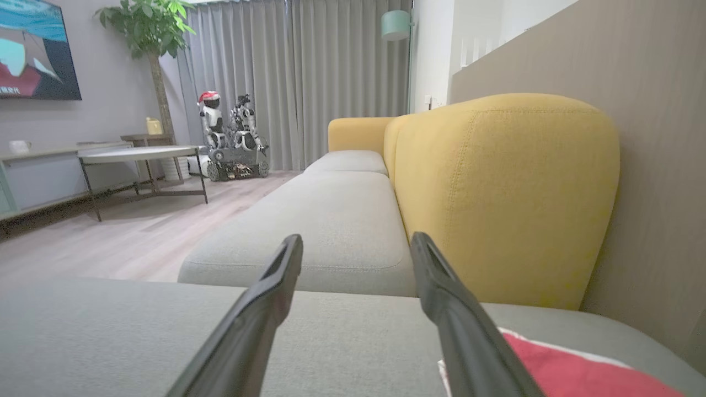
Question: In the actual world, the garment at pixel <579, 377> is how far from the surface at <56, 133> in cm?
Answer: Just about 325 cm.

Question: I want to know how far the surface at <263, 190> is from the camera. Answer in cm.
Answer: I'd estimate 269 cm.

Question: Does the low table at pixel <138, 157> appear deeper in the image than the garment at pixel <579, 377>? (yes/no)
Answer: Yes.

